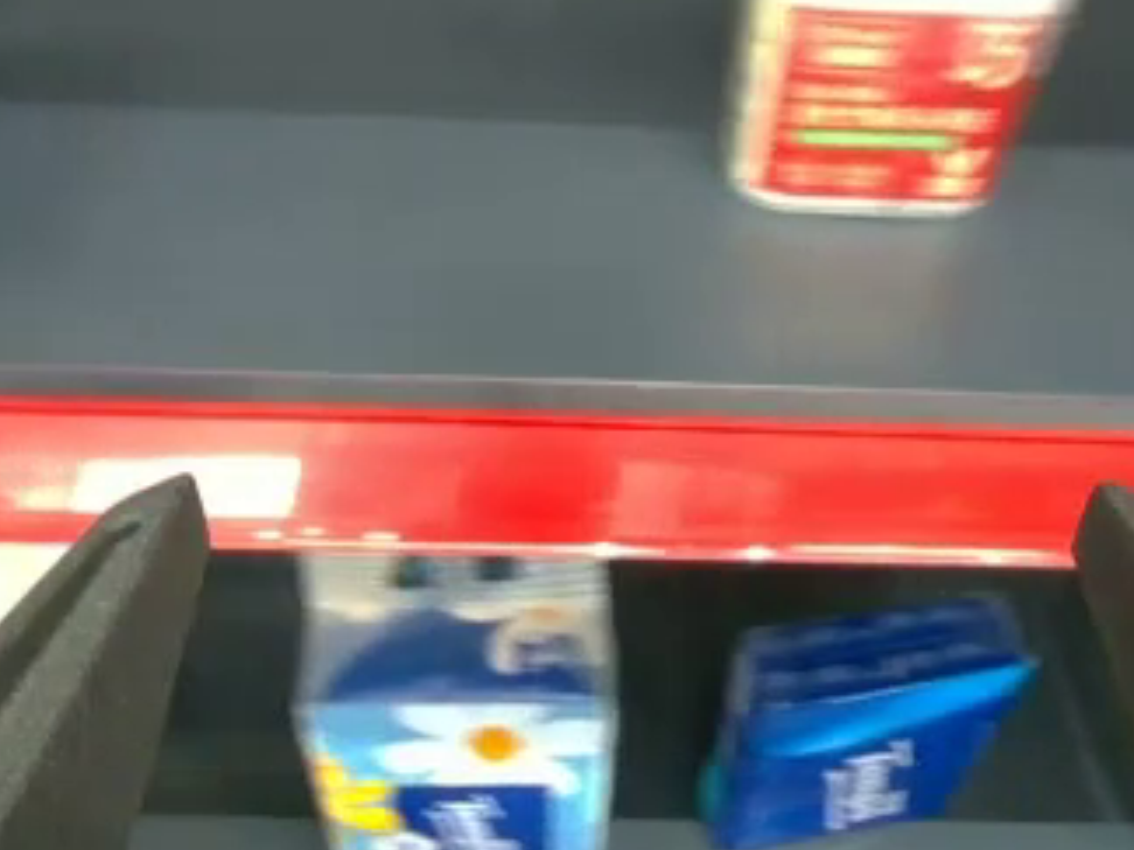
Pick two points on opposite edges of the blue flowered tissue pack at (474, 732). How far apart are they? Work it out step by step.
Physical size: about 13.6 cm
Opposite edges: (302, 732), (614, 732)
Size in pixels = 614 - 302 = 312 px
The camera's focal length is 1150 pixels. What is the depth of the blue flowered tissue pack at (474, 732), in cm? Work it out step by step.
Distance = focal length * physical size / size in pixels = 1150 * 13.6 / 312 = 50.1 cm
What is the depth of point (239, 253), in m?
0.34
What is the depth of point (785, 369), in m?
0.31
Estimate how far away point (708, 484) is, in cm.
30.1
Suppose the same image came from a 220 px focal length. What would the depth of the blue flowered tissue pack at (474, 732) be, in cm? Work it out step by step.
Distance = focal length * physical size / size in pixels = 220 * 13.6 / 312 = 9.6 cm
